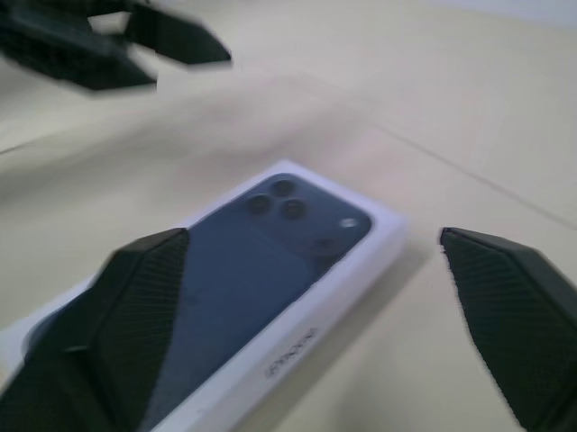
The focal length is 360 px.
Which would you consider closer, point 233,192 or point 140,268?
point 140,268

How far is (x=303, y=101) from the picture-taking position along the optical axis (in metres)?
0.329

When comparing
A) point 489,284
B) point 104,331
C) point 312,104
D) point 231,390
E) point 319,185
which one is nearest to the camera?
point 104,331

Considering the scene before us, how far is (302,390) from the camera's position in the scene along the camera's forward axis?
141 mm

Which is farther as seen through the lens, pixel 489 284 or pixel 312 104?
pixel 312 104

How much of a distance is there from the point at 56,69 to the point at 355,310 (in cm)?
17.1

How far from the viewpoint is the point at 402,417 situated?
0.411 feet

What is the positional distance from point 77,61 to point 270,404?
0.541 feet

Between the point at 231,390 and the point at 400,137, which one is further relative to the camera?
the point at 400,137

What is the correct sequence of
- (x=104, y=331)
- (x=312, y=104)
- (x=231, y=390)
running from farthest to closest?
(x=312, y=104), (x=231, y=390), (x=104, y=331)

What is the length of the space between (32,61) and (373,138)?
0.699ft

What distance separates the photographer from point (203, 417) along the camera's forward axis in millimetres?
124

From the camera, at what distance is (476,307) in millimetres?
82

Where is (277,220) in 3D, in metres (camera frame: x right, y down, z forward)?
(-0.003, 0.003, 0.183)

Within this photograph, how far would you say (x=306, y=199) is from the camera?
0.637ft

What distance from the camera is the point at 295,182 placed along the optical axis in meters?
0.207

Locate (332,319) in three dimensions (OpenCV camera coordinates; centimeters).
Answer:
(2.2, 4.7, 15.9)

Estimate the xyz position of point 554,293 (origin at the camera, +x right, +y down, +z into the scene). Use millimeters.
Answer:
(49, 14, 63)

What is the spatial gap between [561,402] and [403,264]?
0.114 m

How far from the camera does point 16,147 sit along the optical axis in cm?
33.1

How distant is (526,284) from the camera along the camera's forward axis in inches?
2.64

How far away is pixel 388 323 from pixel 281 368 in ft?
0.162

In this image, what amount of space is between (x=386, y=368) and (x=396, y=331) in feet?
0.055
